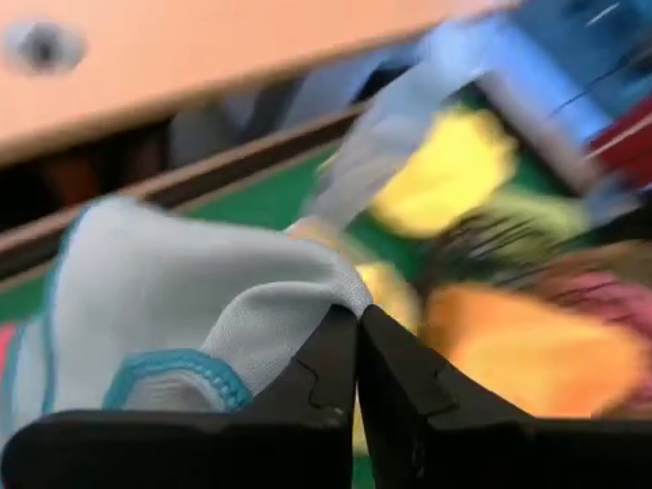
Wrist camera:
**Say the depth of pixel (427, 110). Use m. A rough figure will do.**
0.35

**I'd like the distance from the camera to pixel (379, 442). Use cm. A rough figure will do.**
8

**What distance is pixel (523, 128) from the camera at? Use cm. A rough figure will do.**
80

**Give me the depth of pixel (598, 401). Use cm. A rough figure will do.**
37

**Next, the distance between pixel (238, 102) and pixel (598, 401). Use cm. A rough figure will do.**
51

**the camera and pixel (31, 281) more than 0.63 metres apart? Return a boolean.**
false

